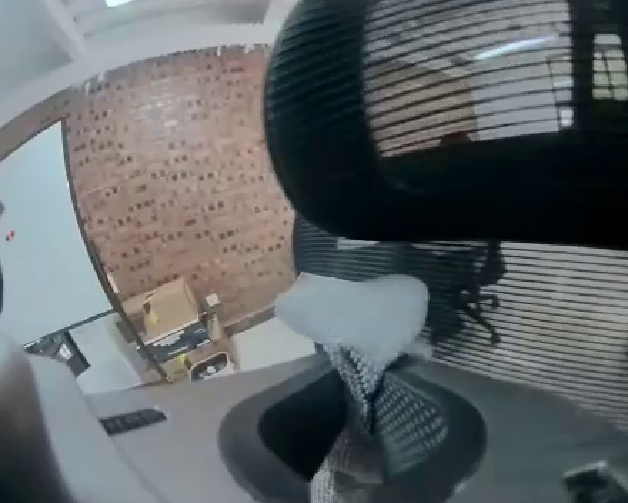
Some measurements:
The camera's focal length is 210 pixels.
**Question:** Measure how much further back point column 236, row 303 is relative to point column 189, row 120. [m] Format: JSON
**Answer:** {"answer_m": 0.42}

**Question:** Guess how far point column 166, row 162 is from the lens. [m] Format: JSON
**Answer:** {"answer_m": 1.42}

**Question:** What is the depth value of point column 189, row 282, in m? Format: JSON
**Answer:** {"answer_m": 1.65}

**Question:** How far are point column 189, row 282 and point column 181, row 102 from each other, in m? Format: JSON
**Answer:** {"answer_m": 1.36}

